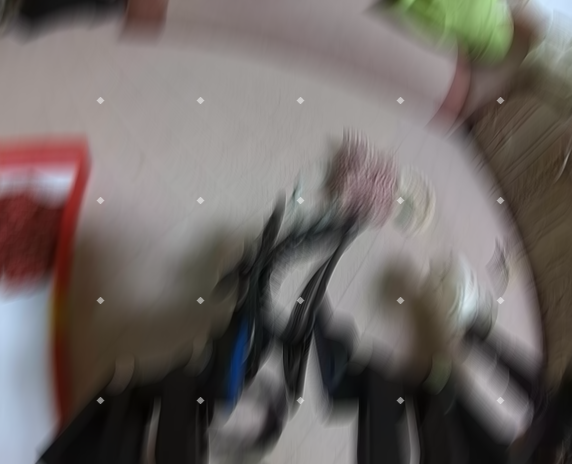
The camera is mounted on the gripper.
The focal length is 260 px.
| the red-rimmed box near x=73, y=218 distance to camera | 142 millimetres |
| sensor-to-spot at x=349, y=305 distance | 210 millimetres |
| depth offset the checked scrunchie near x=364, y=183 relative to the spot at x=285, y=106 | -62 millimetres |
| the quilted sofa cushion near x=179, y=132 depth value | 226 millimetres |
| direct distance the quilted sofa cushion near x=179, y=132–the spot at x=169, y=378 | 225 millimetres |
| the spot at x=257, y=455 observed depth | 125 millimetres |
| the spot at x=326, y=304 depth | 203 millimetres |
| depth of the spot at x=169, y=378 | 62 millimetres |
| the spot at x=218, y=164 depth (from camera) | 225 millimetres |
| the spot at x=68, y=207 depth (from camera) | 129 millimetres |
